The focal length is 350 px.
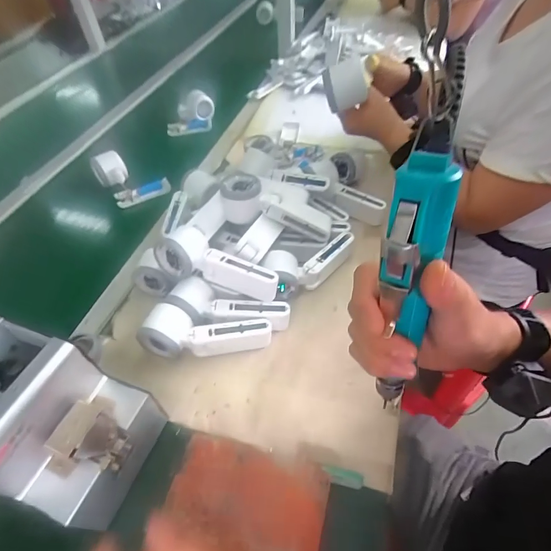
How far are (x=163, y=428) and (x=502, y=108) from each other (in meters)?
0.597

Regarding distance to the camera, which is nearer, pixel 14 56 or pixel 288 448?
pixel 288 448

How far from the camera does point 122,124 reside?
95.8 cm

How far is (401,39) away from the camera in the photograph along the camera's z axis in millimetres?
1116

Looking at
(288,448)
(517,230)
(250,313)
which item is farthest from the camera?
(517,230)

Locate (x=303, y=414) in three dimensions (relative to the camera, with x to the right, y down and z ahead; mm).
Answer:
(32, 164, 390)

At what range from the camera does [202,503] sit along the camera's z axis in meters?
0.300

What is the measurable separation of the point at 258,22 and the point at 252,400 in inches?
60.68

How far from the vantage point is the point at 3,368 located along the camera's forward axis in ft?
1.093

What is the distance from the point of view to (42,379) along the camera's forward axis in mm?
275

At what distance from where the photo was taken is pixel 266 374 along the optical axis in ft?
1.389

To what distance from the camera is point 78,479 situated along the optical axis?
278 millimetres

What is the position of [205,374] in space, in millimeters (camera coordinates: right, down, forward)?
(-91, 128, 427)

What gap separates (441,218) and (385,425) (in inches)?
10.93

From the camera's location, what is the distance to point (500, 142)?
0.506 m

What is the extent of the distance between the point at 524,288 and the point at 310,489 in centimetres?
59.1

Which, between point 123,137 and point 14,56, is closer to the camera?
point 123,137

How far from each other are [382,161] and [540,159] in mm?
338

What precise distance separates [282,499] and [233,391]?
0.462 feet

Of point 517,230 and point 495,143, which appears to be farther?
point 517,230

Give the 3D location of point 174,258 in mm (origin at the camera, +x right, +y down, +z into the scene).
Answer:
(-133, -19, 453)

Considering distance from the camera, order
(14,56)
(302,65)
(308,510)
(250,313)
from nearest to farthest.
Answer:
1. (308,510)
2. (250,313)
3. (302,65)
4. (14,56)

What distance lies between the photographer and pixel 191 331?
422 mm
